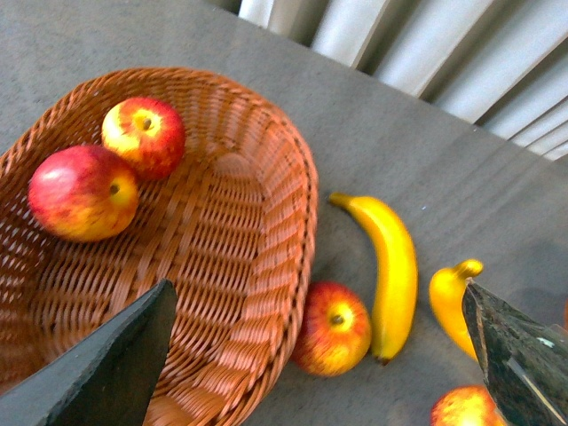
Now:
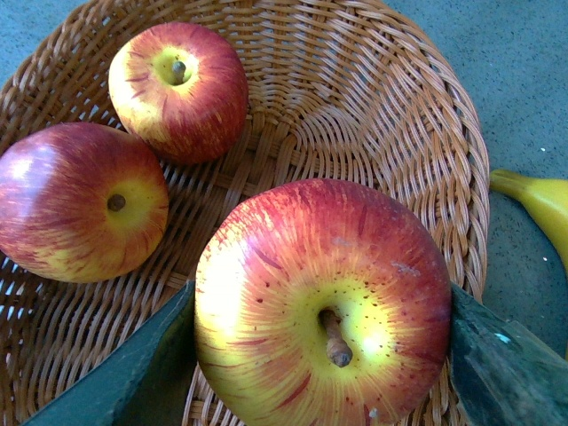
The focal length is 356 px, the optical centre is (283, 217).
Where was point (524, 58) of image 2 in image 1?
[351, 133]
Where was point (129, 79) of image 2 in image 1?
[119, 125]
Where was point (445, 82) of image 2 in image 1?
[295, 139]
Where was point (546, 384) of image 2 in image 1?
on the gripper
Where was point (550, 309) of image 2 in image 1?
[368, 271]
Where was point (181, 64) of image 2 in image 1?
[148, 119]
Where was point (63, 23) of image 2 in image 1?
[71, 92]
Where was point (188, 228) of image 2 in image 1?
[144, 220]
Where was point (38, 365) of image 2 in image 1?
[42, 302]
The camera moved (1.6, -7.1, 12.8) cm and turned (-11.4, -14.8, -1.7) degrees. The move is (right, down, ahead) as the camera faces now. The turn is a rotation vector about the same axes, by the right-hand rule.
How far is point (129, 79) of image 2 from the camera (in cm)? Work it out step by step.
Match in image 1: (119, 125)
Lens distortion: small
With the camera's turn undone = (119, 125) rotated by (11.4, 14.8, 1.7) degrees = (217, 52)
Disparity in x = 217 - 129 = 88 px
Pixels from centre = 217 - 283 = -66 px
Depth = (focal length * move right - pixels from centre * move ahead) / disparity = (356 * 1.6 - (-66) * 12.8) / 88 = (569.6 - (-844.8)) / 88 = 1414.4 / 88 = 16.1 cm
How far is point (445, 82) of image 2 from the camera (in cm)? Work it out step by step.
Match in image 1: (295, 139)
Lens distortion: small
With the camera's turn undone = (295, 139) rotated by (11.4, 14.8, 1.7) degrees = (398, 56)
Disparity in x = 398 - 445 = -47 px
Pixels from centre = 398 - 283 = 115 px
Depth = (focal length * move right - pixels from centre * move ahead) / disparity = (356 * 1.6 - 115 * 12.8) / (-47) = (569.6 - 1472) / (-47) = -902.4 / (-47) = 19.2 cm
